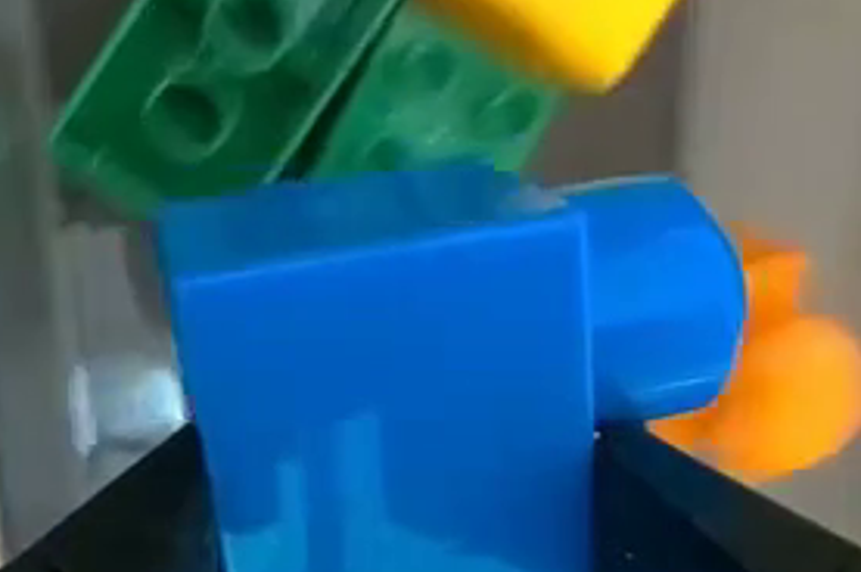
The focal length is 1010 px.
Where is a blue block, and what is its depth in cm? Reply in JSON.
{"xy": [374, 287], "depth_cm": 8.4}
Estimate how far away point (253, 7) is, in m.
0.145
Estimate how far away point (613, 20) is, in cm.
14.8
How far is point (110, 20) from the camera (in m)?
0.166
